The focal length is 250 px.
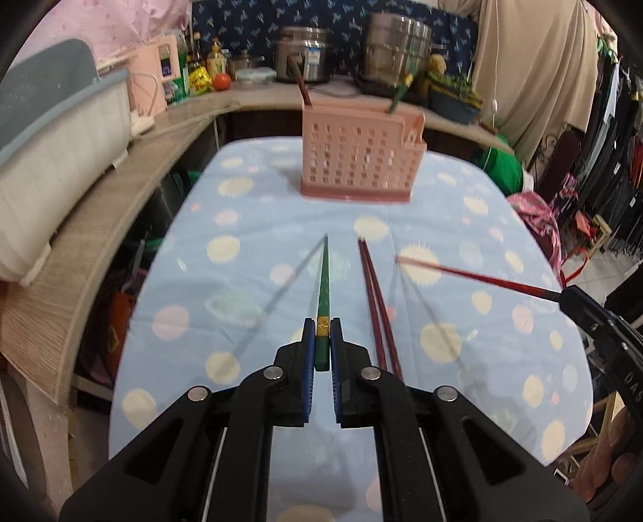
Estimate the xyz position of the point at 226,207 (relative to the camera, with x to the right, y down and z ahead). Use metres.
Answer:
(-0.148, -0.081, 0.354)

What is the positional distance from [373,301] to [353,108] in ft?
0.923

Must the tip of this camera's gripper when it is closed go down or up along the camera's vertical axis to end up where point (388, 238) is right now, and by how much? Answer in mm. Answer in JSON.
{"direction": "up", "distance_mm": 65}

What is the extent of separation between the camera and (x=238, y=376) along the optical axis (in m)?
0.207

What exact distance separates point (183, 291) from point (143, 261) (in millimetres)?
347

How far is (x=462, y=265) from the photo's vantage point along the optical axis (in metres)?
0.312

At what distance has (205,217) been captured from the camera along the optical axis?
0.338 meters

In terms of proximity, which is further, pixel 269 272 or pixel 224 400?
pixel 269 272

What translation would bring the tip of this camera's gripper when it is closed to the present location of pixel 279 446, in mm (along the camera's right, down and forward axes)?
(-37, 129, 38)

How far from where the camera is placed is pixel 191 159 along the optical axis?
0.689m

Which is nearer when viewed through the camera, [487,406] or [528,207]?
[487,406]

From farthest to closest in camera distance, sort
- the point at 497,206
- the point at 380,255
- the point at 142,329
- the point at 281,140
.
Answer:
the point at 281,140, the point at 497,206, the point at 380,255, the point at 142,329

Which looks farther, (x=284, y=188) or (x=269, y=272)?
(x=284, y=188)

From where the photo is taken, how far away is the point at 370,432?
0.182 metres

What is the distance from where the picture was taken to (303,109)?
0.910 feet

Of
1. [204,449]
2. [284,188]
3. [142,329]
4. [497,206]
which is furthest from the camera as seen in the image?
[497,206]

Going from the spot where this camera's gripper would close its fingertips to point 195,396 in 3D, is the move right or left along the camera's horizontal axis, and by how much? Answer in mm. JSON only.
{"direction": "left", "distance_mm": 40}

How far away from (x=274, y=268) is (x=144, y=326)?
175 millimetres

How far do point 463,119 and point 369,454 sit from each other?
3.414 ft

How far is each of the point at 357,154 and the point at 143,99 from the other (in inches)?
24.57

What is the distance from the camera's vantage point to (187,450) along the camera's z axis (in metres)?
0.042

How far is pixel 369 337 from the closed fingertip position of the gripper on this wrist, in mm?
131

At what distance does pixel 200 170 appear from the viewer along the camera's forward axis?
0.730m

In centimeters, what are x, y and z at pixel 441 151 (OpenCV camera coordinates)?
(48.5, -44.6, 85.6)

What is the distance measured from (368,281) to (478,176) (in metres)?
0.476

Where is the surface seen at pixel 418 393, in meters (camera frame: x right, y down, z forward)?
(0.033, 0.045, 0.071)

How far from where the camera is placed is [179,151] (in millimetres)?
363
